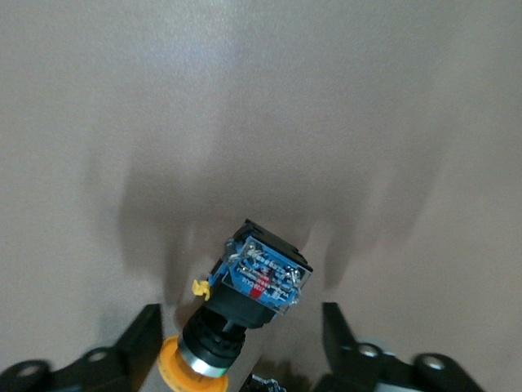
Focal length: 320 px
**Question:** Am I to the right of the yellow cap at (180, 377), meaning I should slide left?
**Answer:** Yep

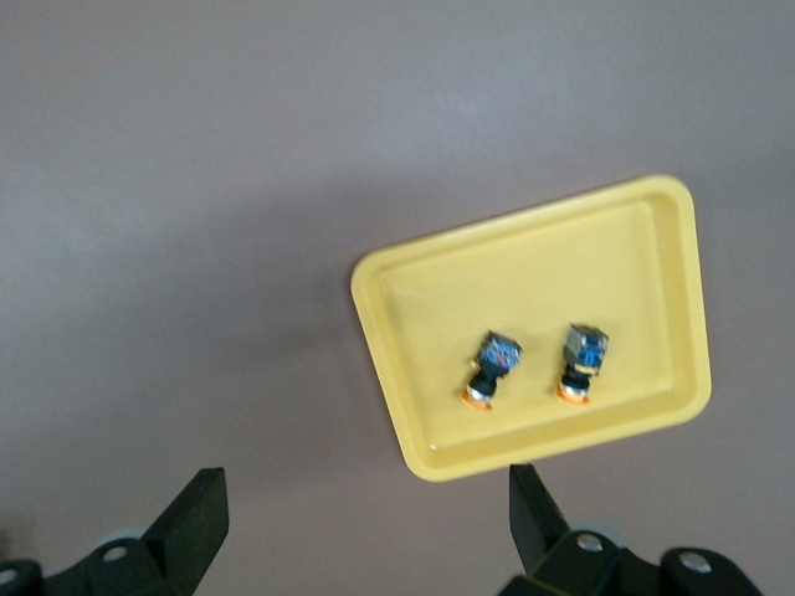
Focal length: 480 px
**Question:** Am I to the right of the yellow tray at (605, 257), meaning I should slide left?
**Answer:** Nope

